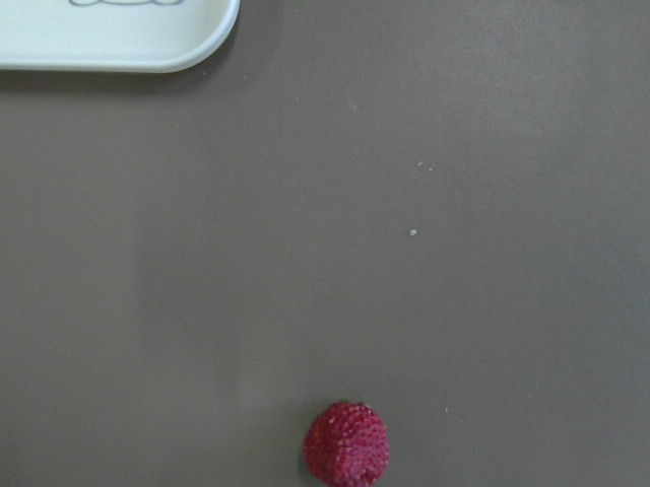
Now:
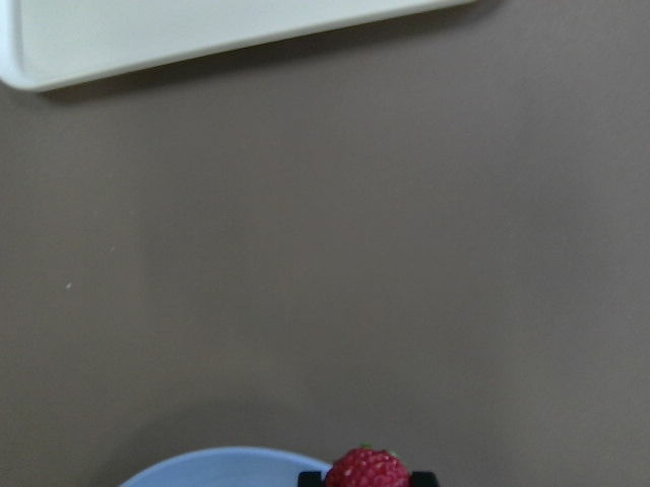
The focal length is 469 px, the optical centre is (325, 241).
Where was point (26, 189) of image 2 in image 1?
out of view
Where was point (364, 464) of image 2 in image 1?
moved
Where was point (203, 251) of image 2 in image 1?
out of view
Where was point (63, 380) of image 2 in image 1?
out of view
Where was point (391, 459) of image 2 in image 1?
moved
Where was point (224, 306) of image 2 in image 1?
out of view
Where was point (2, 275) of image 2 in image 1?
out of view
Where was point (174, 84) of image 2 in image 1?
out of view
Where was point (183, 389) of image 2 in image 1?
out of view
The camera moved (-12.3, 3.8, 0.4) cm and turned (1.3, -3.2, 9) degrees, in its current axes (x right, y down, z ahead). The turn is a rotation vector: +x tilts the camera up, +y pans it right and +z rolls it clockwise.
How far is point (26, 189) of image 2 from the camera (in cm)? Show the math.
Same point in image 1: out of view, so can't triangulate
Depth ≈ 28.4 cm
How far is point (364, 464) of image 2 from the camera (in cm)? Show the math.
Same point in image 1: it moved, so can't triangulate
Depth ≈ 14.0 cm
